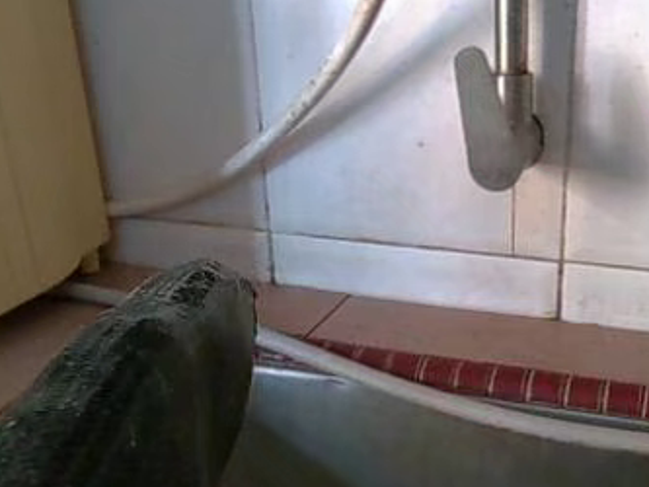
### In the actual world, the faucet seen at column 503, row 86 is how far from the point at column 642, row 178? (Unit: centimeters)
10.1 cm

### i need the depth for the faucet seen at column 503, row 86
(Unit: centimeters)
38.7 cm

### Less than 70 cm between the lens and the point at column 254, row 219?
yes

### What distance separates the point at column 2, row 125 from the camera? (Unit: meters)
0.455 m

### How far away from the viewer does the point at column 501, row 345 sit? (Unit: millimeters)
433 mm

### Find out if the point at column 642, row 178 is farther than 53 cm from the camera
no

